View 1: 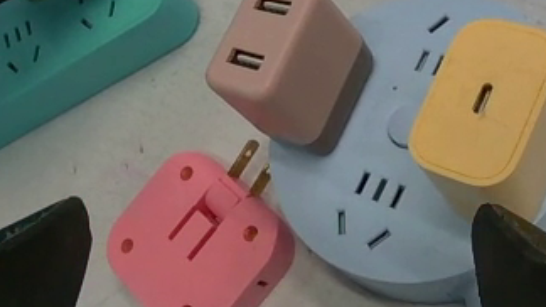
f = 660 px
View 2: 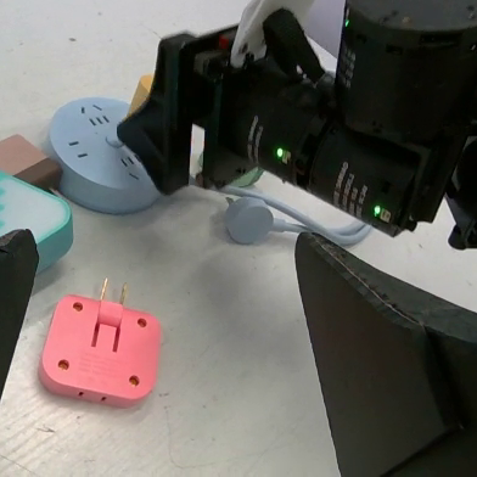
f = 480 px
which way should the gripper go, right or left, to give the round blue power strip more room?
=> right
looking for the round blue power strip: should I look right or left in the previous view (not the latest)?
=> right
